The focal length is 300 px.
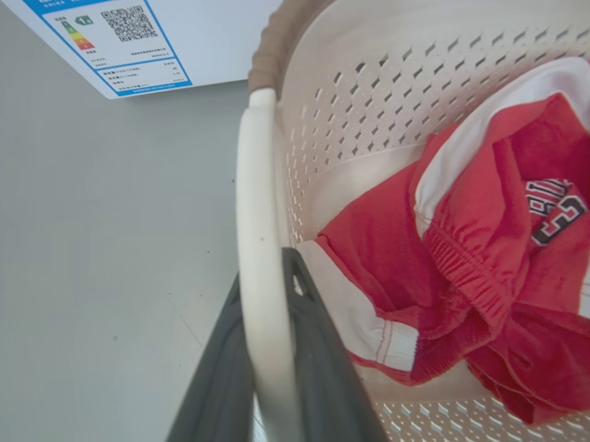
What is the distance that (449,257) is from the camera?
16.3cm

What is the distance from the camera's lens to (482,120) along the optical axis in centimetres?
17.3

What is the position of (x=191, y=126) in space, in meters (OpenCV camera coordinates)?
(-0.096, -0.087, 0.270)

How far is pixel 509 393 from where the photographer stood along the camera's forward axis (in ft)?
0.603

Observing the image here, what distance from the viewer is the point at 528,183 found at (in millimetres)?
185

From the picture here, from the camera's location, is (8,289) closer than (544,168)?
No

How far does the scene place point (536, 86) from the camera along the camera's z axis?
170 mm

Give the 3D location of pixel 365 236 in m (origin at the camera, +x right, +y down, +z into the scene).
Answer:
(0.046, 0.010, 0.201)

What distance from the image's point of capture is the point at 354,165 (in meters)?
0.227

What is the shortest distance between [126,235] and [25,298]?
0.347ft

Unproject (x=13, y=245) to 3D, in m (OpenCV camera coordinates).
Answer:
(-0.260, 0.023, 0.257)

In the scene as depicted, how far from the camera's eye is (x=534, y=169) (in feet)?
0.610

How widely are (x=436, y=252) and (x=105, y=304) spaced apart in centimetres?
25.4

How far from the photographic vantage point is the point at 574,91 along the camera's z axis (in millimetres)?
170

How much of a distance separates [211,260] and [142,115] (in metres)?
0.157

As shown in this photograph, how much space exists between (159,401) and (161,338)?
47 millimetres

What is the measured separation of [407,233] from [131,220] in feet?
0.738

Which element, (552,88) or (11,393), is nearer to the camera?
(552,88)

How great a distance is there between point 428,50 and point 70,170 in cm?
30.8

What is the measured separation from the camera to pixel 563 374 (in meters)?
0.163
